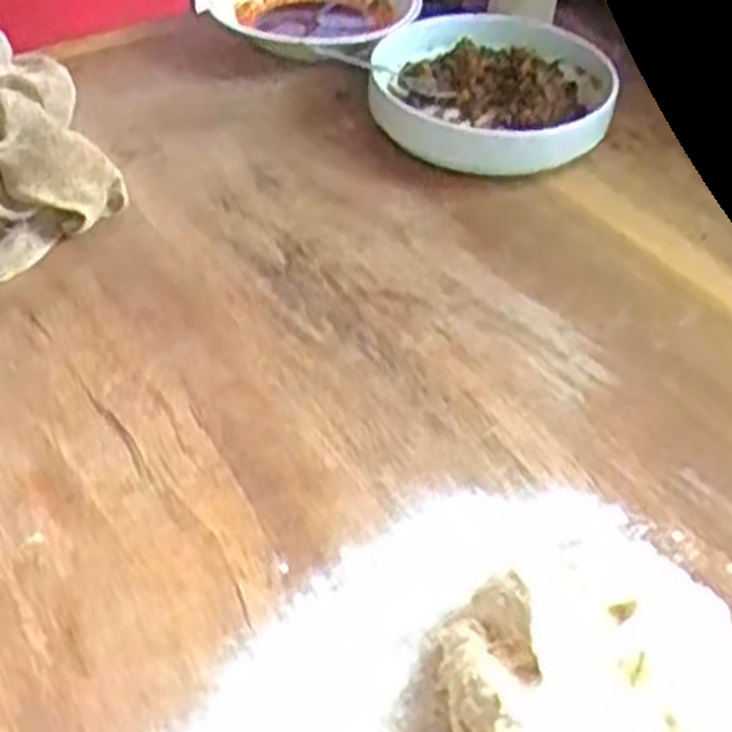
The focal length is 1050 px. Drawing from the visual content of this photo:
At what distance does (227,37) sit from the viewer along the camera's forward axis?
3.132 ft

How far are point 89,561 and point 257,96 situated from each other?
50.1 cm

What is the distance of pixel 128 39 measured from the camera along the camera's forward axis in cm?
98.4

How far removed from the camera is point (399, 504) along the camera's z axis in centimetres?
60.1

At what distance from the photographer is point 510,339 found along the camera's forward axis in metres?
0.698

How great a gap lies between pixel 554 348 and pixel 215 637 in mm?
288

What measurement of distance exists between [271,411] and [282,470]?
1.77 inches

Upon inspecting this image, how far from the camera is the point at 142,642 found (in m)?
0.539

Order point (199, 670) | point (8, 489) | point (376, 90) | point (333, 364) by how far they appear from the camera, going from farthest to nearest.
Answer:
point (376, 90) → point (333, 364) → point (8, 489) → point (199, 670)

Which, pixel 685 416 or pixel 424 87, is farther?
pixel 424 87

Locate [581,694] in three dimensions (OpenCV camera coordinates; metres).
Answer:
(0.087, 0.134, 0.441)

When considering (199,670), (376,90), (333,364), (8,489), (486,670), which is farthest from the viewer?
(376,90)

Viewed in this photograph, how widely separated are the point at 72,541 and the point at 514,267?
0.363 metres

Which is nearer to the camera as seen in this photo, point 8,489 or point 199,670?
point 199,670

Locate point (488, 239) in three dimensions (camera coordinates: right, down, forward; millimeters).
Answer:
(91, -94, 781)

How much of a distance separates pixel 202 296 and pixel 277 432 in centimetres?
13.0

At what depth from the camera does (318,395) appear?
2.153 ft

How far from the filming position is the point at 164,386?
65.5cm

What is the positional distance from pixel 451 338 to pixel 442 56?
0.327 metres

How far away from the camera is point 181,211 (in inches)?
30.64

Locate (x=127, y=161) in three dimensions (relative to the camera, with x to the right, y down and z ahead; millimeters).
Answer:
(-190, -163, 818)

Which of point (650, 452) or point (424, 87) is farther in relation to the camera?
point (424, 87)

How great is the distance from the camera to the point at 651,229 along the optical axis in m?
0.784
